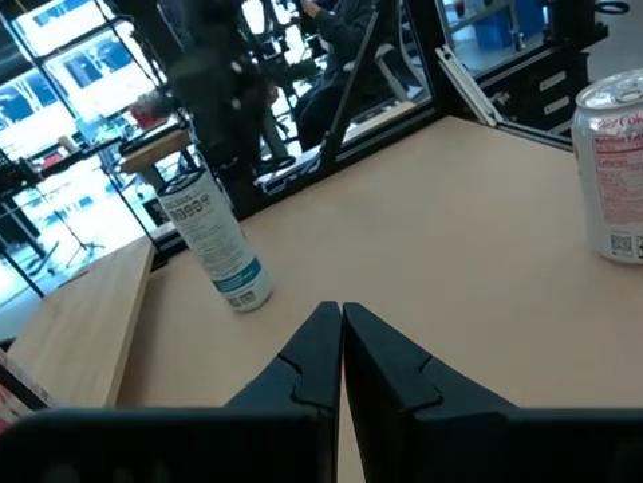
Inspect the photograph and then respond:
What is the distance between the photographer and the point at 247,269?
0.468 metres

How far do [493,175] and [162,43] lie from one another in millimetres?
474

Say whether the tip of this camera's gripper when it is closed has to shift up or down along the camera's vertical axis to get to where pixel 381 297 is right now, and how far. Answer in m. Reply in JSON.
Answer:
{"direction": "down", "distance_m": 0.034}

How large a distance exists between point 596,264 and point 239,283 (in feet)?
1.083

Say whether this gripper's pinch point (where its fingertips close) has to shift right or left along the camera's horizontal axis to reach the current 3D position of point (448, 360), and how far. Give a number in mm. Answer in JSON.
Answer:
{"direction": "right", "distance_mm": 90}

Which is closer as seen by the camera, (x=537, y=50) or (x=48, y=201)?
(x=537, y=50)

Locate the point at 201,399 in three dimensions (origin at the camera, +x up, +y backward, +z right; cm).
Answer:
(-14.9, -40.1, -11.4)

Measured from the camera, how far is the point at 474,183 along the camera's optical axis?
53.2 centimetres

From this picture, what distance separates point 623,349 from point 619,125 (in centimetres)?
14.0

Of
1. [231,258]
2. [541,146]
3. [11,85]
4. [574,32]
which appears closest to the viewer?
[231,258]

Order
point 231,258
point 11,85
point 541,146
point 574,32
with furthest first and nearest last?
point 11,85 → point 574,32 → point 541,146 → point 231,258

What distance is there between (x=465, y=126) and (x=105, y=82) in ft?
11.230

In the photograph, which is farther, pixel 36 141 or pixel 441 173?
pixel 36 141

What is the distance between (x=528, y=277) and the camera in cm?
36.6

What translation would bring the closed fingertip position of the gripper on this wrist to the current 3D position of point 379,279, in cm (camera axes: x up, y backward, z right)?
(-1.9, -33.7, 5.4)

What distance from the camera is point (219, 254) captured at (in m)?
0.447

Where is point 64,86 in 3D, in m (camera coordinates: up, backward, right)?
(1.201, -3.250, -1.994)

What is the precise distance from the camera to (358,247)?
1.679ft

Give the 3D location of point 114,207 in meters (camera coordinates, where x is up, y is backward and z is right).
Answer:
(0.266, -3.296, -1.618)

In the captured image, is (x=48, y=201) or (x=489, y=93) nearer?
(x=489, y=93)

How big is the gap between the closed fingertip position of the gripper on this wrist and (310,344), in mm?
31

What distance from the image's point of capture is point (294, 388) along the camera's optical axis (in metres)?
0.063

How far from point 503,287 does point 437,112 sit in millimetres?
463

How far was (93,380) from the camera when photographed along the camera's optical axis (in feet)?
1.359

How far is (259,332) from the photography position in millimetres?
454

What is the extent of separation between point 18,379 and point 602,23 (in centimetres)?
90.4

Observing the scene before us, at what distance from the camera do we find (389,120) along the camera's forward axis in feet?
2.506
